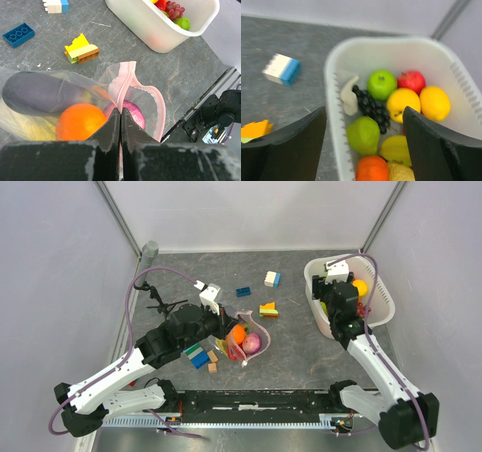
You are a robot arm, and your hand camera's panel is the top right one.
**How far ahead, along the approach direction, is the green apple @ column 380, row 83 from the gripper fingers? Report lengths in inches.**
Approx. 6.7 inches.

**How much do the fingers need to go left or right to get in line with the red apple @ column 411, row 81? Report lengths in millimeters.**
Right 112 millimeters.

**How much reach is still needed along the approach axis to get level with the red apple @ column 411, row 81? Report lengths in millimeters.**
Approx. 188 millimeters.

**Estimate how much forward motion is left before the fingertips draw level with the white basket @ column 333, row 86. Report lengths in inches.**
Approx. 3.5 inches.

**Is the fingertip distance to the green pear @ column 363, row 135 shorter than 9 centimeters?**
No.

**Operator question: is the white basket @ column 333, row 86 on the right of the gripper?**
No.

